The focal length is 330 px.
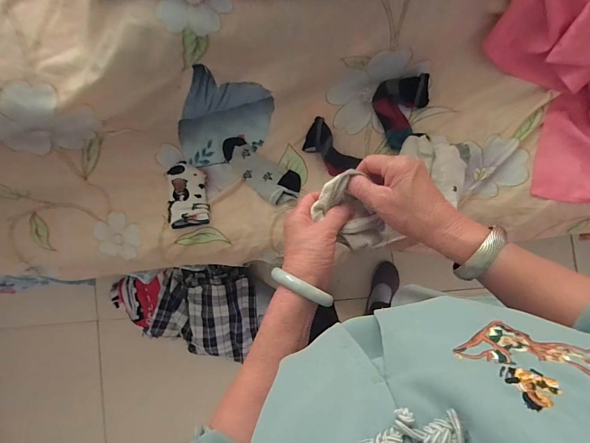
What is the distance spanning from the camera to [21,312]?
4.627 ft

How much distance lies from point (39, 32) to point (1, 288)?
2.273ft

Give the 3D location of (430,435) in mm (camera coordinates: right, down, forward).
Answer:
(64, 102, 159)

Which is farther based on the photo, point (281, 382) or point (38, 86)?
point (38, 86)

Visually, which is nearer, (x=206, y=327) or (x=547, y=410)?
(x=547, y=410)

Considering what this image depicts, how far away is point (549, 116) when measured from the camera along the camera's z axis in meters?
0.631

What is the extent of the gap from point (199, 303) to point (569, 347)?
1047mm

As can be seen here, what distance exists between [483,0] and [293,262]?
55.9cm

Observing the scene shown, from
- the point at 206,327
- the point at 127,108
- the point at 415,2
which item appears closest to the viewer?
the point at 415,2

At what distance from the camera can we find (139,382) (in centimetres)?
134.9

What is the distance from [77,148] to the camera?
2.213 feet

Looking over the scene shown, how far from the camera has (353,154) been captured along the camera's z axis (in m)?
0.705

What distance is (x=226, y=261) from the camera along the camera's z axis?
789 millimetres

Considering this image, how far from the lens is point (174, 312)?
113.3 cm

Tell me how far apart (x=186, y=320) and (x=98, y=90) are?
801 millimetres

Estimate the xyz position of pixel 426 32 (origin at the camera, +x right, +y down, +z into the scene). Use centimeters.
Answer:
(23.4, -33.5, 59.3)

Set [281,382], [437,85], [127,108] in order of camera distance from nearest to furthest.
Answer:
[281,382] < [127,108] < [437,85]

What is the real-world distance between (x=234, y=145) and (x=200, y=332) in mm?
683

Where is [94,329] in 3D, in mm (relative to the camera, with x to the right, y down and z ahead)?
(-777, 420, 1295)

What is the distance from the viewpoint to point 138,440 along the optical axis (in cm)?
132.0

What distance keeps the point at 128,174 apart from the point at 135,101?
180 millimetres

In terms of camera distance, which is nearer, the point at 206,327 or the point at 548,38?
the point at 548,38

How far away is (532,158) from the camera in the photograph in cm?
63.8
